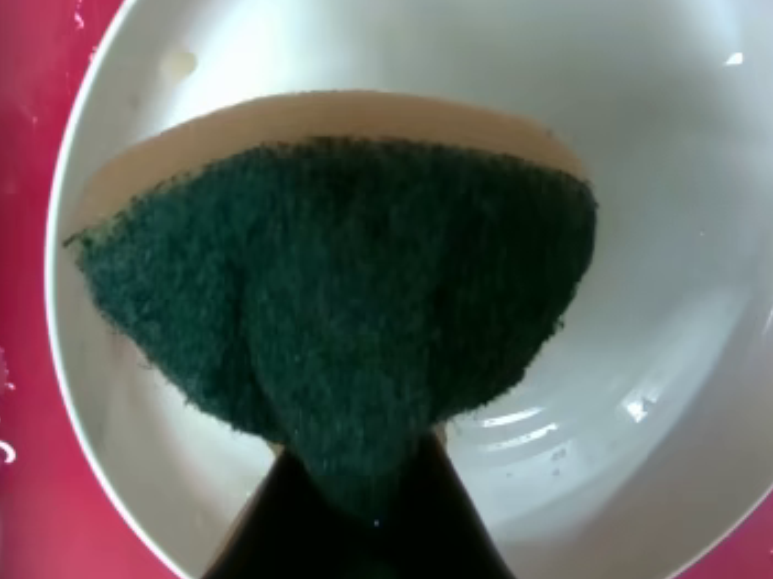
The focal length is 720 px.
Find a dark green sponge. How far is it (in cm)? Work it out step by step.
Pixel: (338, 278)
Edge pixels: (199, 405), (456, 148)
Size in pixels = √((456 − 199)² + (405 − 148)²) = 363 px
Real size ≈ 3.8 cm
Distance from the camera = focal length × real size / size in pixels = 720 × 3.8 / 363 = 7.5 cm
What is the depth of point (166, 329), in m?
0.073
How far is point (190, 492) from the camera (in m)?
0.148
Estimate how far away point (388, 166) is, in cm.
7.0
